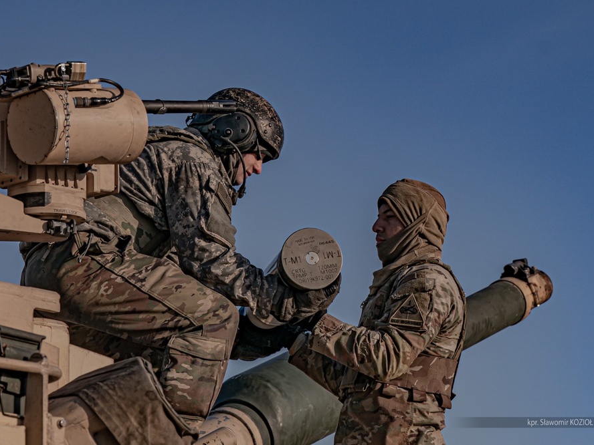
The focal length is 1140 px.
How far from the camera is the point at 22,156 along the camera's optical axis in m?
5.91

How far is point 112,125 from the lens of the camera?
5996 millimetres

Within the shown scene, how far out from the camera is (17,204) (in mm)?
5976

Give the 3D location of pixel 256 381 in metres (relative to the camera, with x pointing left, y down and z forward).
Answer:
(0.33, 1.29, 9.30)

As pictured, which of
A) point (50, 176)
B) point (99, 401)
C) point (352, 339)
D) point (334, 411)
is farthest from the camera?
point (334, 411)

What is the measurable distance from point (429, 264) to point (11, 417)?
365 cm

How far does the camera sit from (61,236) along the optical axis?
20.2 ft

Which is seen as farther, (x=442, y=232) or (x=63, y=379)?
(x=442, y=232)

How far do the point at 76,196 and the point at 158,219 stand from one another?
153cm

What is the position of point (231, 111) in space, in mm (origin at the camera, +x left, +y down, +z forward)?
(451, -765, 7902)

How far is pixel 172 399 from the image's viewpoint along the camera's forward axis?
709cm

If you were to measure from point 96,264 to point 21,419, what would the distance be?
254 cm

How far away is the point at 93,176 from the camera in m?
6.30

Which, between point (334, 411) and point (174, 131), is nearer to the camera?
point (174, 131)

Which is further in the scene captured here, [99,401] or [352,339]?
[352,339]

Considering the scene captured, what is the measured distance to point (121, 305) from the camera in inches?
288

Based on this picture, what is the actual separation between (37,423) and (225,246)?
2961 mm

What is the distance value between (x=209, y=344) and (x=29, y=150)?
1.97 meters

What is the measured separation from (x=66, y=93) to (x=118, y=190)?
793mm

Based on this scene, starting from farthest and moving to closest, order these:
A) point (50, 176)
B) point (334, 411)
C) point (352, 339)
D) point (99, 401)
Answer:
point (334, 411)
point (352, 339)
point (50, 176)
point (99, 401)

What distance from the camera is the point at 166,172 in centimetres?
770

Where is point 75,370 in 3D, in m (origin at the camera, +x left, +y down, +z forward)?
(1.26, 0.85, 6.53)

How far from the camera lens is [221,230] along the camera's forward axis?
25.1 feet
